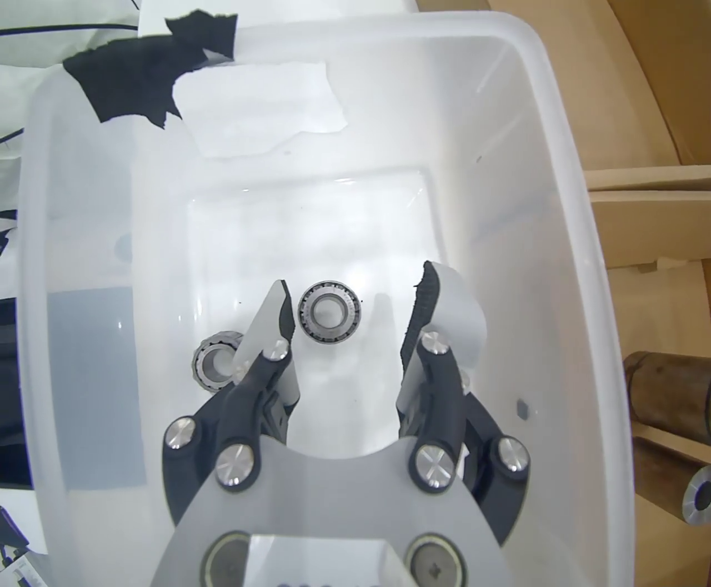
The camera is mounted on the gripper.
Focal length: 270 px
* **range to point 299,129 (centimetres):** 13.4
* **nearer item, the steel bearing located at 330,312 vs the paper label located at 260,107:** paper label
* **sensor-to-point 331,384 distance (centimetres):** 17.0
